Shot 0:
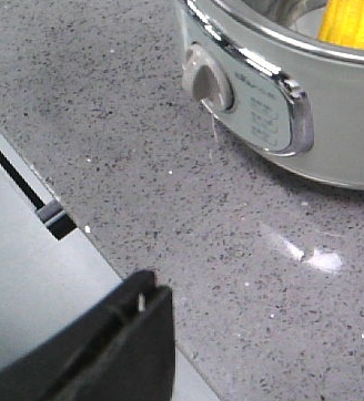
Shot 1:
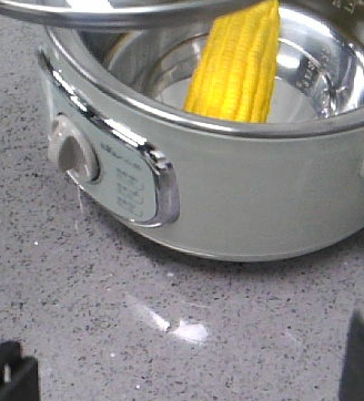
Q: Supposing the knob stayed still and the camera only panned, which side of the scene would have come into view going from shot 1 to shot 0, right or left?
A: left
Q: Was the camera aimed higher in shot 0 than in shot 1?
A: no
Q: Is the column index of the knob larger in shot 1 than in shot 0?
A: no
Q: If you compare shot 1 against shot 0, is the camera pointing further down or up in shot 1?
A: up
